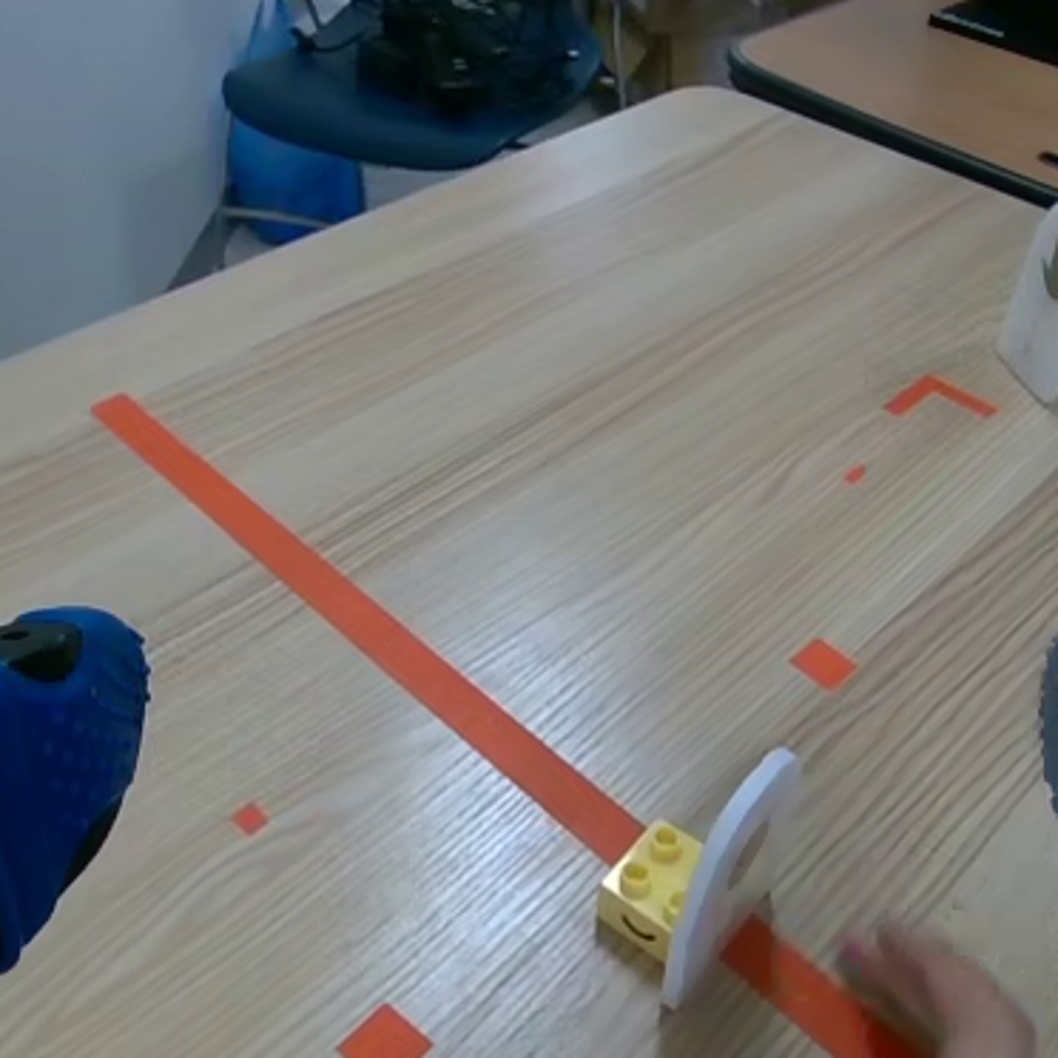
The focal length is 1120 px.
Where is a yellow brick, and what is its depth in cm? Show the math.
Location: (647, 888)
Opposite edges: (628, 939), (665, 825)
Size in pixels = sqrt((665 - 628)**2 + (939 - 825)**2) = 120 px
Actual size ~ 3.6 cm
Distance = focal length * actual size / size in pixels = 1120 * 3.6 / 120 = 33.6 cm
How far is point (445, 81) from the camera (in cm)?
147.8
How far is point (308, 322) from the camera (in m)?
0.572
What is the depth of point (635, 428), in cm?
52.1
